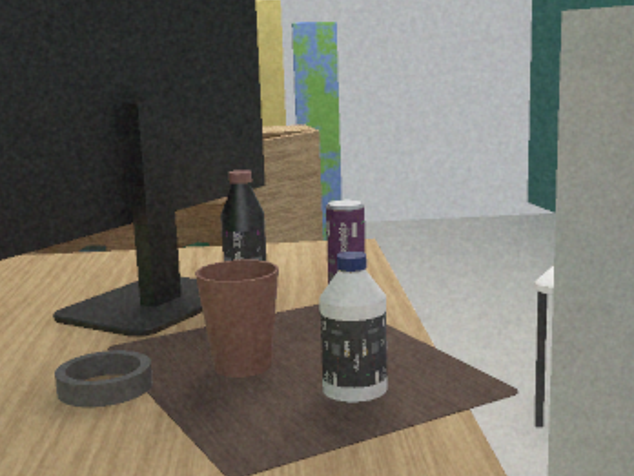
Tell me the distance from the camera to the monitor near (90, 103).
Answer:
108.1 cm
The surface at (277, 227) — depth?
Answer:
235.5 cm
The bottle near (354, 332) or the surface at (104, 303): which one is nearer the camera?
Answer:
the bottle near (354, 332)
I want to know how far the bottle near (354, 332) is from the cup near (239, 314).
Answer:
13.7 cm
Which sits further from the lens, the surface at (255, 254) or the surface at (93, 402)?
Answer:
the surface at (255, 254)
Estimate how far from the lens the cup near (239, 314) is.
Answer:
91.8 cm
